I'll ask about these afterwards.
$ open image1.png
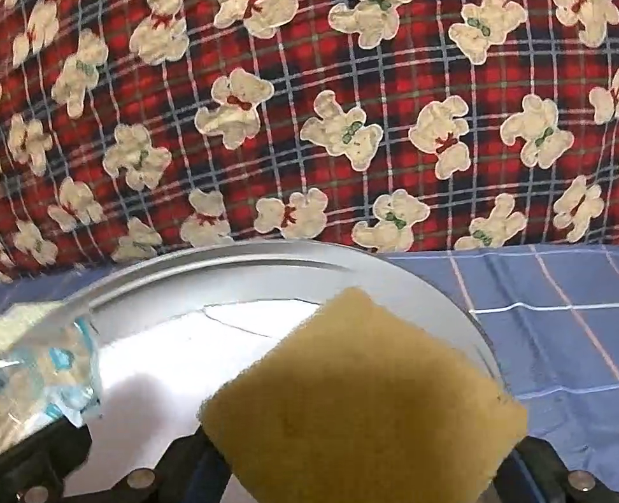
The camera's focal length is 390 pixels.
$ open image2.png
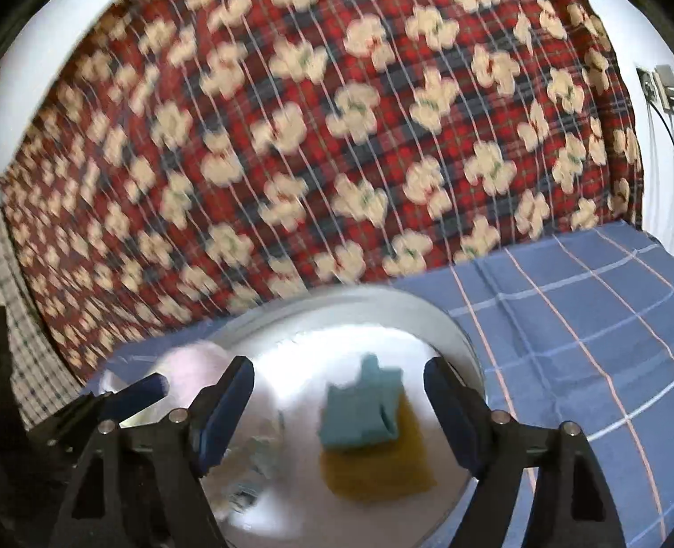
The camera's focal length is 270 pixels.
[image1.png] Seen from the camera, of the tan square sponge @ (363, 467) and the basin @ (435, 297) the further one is the basin.
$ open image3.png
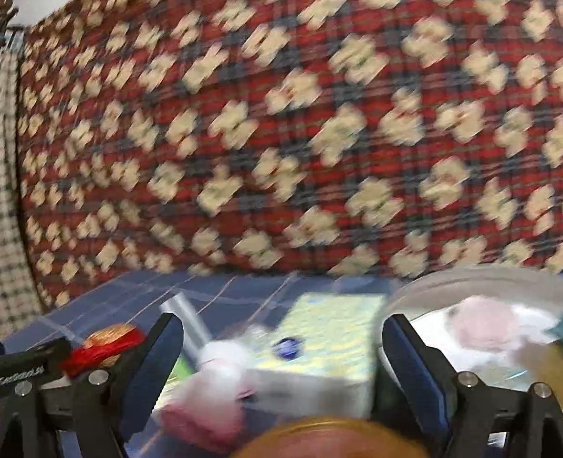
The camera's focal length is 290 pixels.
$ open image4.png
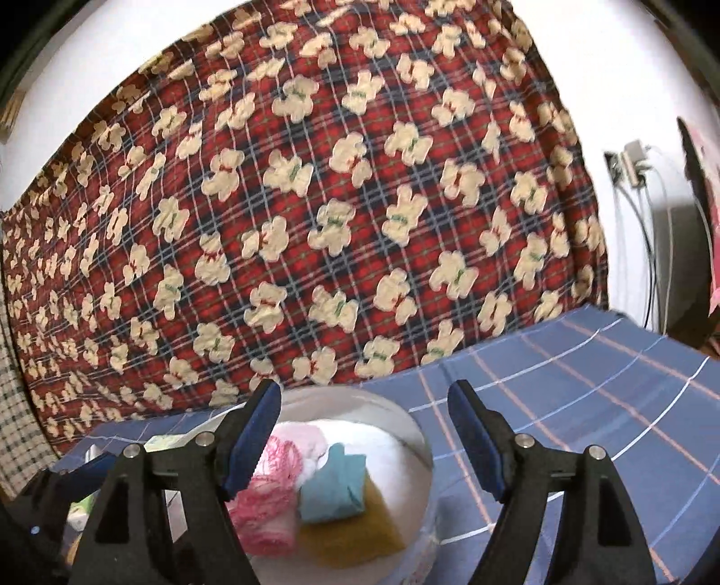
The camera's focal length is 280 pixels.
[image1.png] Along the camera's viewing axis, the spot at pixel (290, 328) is 26 cm out.
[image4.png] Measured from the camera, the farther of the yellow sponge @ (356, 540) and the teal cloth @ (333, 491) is the teal cloth.
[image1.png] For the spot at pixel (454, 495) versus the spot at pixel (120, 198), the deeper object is the spot at pixel (120, 198).
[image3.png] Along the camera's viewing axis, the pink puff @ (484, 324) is 23 cm out.
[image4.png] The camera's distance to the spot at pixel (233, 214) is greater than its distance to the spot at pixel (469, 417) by 26 cm.
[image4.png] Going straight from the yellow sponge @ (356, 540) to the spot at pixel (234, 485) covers 11 cm.
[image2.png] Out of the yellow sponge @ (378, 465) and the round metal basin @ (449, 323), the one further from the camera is the round metal basin.
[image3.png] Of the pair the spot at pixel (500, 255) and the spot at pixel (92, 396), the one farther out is the spot at pixel (500, 255).
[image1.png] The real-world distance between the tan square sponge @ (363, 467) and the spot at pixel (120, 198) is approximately 39 cm.
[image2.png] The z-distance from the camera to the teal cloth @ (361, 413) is 14 cm.
